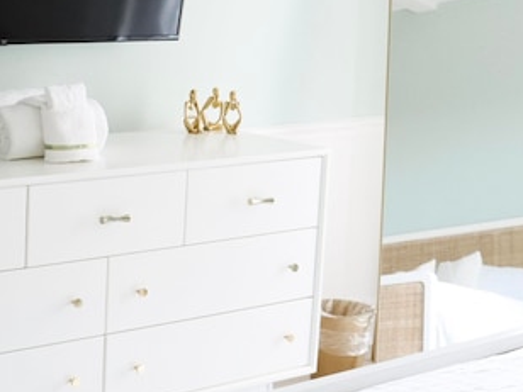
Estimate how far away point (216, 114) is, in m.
4.258
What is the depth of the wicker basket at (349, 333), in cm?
455.1
